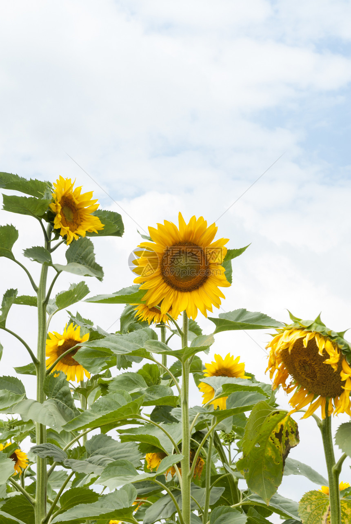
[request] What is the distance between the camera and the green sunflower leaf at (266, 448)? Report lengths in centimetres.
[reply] 140
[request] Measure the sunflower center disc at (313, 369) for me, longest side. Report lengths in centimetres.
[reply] 13
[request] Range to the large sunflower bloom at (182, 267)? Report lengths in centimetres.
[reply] 159
